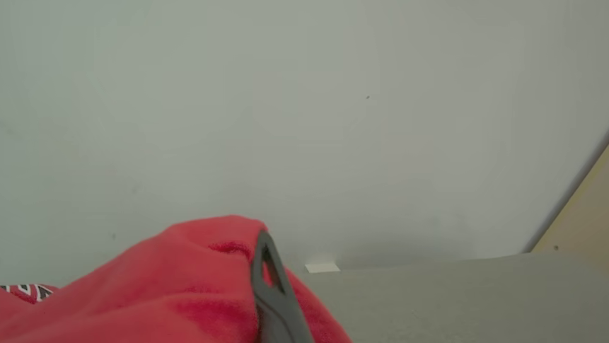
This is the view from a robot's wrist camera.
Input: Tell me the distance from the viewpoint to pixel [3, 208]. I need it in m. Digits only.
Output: 0.411
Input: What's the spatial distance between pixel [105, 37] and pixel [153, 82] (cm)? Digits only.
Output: 7.3
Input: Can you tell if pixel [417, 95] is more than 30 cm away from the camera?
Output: yes
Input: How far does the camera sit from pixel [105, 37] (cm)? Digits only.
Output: 39.8
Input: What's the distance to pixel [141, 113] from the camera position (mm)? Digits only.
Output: 447
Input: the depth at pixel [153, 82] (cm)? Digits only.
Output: 43.9
